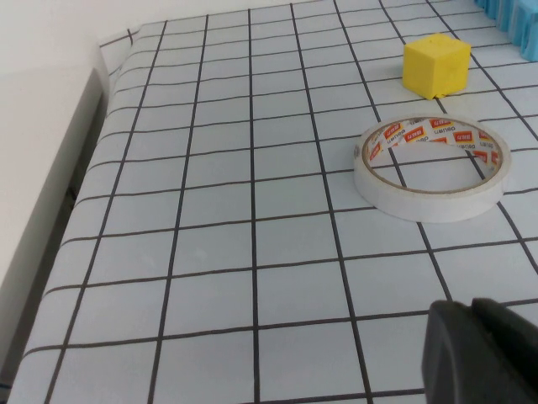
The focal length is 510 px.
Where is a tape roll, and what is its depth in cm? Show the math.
Pixel: (430, 206)
Edges: (355, 168), (509, 168)
Apparent size = 509 - 355 = 154 px
Actual size ≈ 9.4 cm
Distance = focal length * actual size / apparent size = 510 * 9.4 / 154 = 31.1 cm
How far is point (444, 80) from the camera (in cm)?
42.0
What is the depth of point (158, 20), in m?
0.659
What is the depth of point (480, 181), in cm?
34.2
